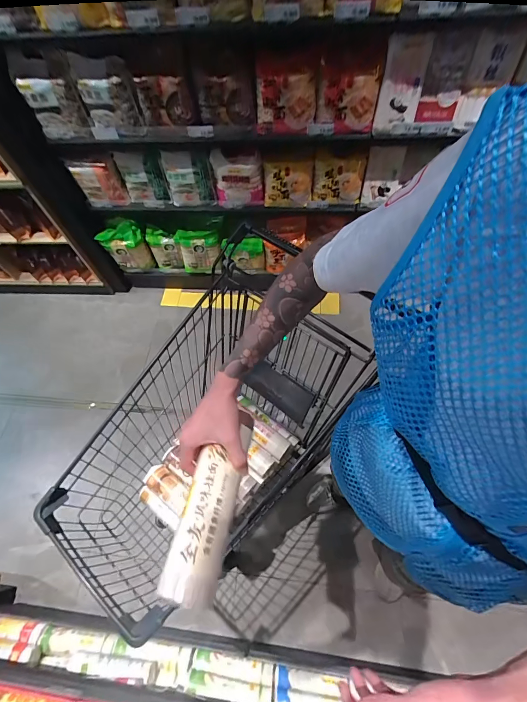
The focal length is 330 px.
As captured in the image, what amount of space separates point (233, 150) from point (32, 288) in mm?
1401

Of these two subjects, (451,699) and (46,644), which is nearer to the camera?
(451,699)

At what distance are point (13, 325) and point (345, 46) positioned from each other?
1.941 metres

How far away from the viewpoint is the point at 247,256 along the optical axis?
61.78 inches

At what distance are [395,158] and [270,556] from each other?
5.060 feet

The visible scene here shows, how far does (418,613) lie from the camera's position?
3.794 ft

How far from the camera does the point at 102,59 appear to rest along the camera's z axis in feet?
3.040

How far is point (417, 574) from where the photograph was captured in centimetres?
48.5

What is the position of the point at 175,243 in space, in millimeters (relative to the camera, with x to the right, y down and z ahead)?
(-414, -510, 1561)

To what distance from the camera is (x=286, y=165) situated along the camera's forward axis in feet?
3.848

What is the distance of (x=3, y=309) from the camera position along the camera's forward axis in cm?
182.7

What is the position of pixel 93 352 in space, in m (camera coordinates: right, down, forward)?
(-0.899, 0.007, 1.745)

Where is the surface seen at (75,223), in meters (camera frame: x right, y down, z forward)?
(-0.845, -0.573, 1.483)

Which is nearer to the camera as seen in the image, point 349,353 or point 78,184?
point 349,353

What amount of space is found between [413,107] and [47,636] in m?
1.986

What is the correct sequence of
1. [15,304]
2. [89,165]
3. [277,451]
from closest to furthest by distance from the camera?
[277,451], [89,165], [15,304]

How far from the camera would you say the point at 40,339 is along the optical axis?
1.736 meters

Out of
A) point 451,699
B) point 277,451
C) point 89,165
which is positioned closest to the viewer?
point 451,699

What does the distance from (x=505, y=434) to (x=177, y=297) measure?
177.2cm

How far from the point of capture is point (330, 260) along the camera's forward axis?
1.069 feet

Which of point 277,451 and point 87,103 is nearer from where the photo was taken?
point 277,451

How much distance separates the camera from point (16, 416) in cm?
156.3

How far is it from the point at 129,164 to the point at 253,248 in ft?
1.930
